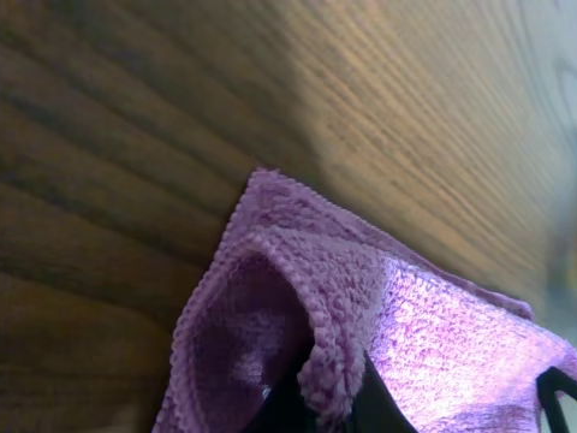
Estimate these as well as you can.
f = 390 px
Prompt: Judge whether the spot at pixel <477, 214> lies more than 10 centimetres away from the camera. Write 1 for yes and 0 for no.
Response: 1

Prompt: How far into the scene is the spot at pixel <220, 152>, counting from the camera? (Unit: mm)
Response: approx. 109 millimetres

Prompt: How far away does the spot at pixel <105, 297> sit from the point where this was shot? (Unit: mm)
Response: approx. 92 millimetres

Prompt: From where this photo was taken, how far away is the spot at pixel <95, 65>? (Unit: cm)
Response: approx. 8.8 centimetres

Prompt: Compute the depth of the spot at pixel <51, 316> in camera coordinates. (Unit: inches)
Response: approx. 3.4 inches

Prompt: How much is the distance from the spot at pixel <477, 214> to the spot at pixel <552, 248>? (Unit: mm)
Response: approx. 168 millimetres

